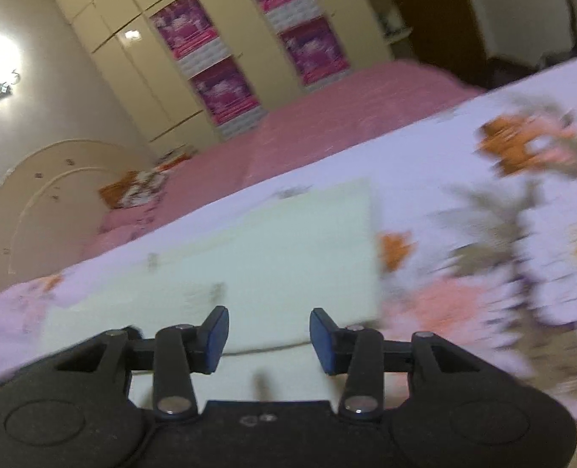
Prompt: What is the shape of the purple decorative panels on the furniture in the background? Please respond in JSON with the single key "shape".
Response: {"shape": "rectangular"}

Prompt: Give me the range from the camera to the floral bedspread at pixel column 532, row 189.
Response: The camera is separated from the floral bedspread at pixel column 532, row 189 by 7.9 in.

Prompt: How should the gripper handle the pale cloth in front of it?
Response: Pinch an edge and lift gently.

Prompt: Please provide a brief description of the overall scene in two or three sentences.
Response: A pale piece of cloth lies spread on a white surface covering printed with colorful flowers, with a black two-fingered gripper in the foreground. Behind it are a pink-covered surface and a beige cabinet with purple decorative panels. The background is somewhat blurred.

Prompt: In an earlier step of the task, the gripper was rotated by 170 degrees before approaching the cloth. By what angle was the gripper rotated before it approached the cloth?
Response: The gripper was rotated by 170 degrees.

